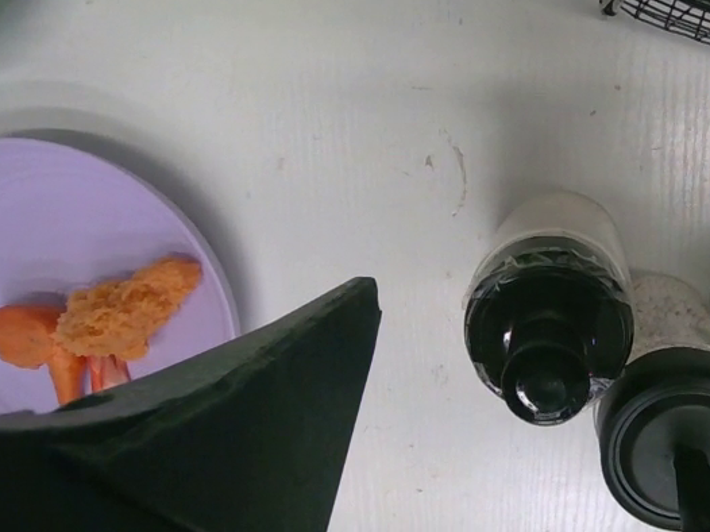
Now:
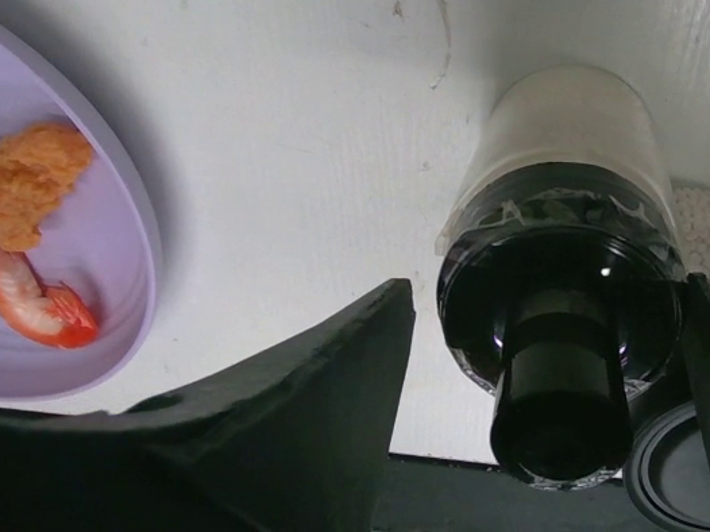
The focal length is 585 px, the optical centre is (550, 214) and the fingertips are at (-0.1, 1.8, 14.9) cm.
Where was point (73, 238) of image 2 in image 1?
[167, 352]
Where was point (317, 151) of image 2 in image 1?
[366, 268]
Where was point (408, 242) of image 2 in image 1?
[434, 341]
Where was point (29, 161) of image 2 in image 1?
[156, 284]
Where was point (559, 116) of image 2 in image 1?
[542, 217]
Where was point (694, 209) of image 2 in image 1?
[652, 287]
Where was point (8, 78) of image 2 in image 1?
[148, 226]
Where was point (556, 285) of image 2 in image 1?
[539, 303]
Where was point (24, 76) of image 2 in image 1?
[160, 224]
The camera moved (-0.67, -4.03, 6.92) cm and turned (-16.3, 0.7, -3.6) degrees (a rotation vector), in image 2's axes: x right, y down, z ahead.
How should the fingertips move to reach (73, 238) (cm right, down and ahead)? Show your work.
Same point in image 1: (167, 352)
Lens distortion: small
With the camera's turn undone = (167, 352) rotated by (16.3, -0.7, 3.6) degrees = (162, 159)
Parallax in x = 162 - 73 = 89 px
Pixels from centre = 162 - 550 = -388 px
Depth = (focal length × move right - pixels from centre × move ahead) / parallax = (585 × (-0.67) - (-388) × 6.92) / 89 = (-391.95 - (-2684.96)) / 89 = 2293.01 / 89 = 25.8 cm
Right of the camera ≈ -21.3 cm
Down from the camera ≈ 1.1 cm
From the fingertips = (right, down, depth) - fingertips = (-21.3, 1.1, 25.8) - (-0.1, 1.8, 14.9) = (-21.2, -0.7, 10.9) cm
Between the fingers? no
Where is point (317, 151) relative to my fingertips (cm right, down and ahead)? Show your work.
Same point in image 1: (366, 268)
Lens distortion: small
With the camera's turn undone = (366, 268) rotated by (16.3, -0.7, 3.6) degrees = (357, 88)
Parallax in y = 88 - 151 = -63 px
Pixels from centre = 88 - 214 = -126 px
Depth = (focal length × move down - pixels from centre × move ahead) / parallax = (585 × (-4.03) - (-126) × 6.92) / (-63) = (-2357.55 - (-871.92)) / (-63) = -1485.63 / (-63) = 23.6 cm
Right of the camera = (x - centre x) × depth / focal length = (317 - 550) × 23.6 / 585 = -9.4 cm
Down from the camera = (y - centre y) × depth / focal length = (151 - 214) × 23.6 / 585 = -2.5 cm
From the fingertips = (right, down, depth) - fingertips = (-9.4, -2.5, 23.6) - (-0.1, 1.8, 14.9) = (-9.3, -4.3, 8.7) cm
Between the fingers? no
